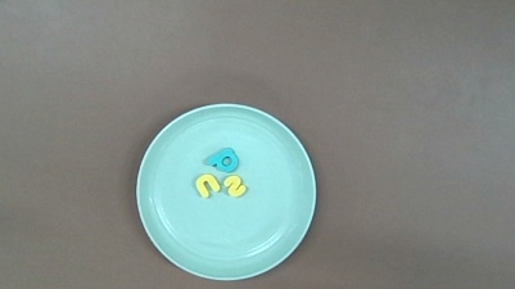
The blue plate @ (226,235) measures 20 centimetres across.
